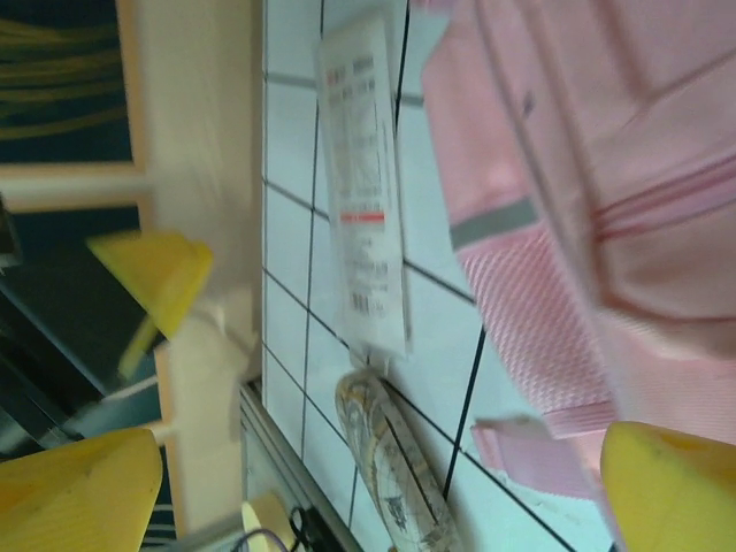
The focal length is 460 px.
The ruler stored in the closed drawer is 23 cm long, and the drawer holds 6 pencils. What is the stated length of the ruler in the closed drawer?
The ruler is stated to be 23 cm long.
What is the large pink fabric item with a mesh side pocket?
It is a pink bag that resembles a backpack.
How far is point [401, 139] located from the pouch @ [391, 461]?
Approx. 0.211 m.
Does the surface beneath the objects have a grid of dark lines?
Yes, it does.
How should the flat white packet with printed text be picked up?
It should be grasped gently by an edge so that it is not crumpled or torn.
